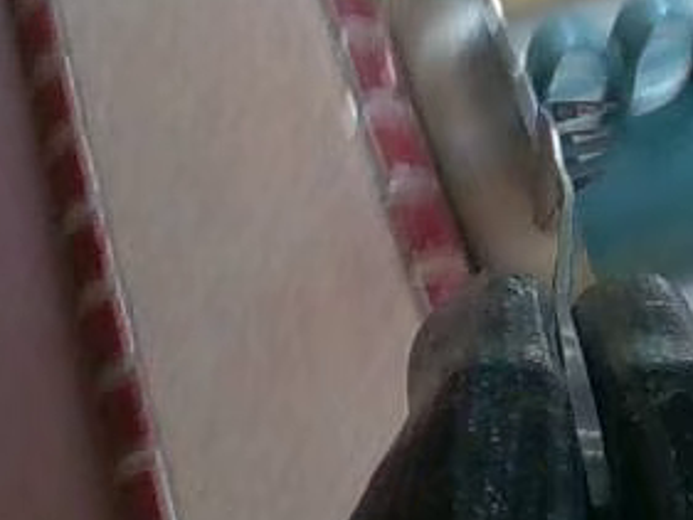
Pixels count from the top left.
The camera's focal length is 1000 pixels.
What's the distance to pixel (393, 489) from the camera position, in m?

It's 0.06 m away.

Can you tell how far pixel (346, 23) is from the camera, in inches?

9 in.

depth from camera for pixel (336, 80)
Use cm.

Roughly 24 cm.

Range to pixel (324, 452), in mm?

That's 217 mm.

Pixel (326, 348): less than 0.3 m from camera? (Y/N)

Y

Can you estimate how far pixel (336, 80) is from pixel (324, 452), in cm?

Close to 9 cm.

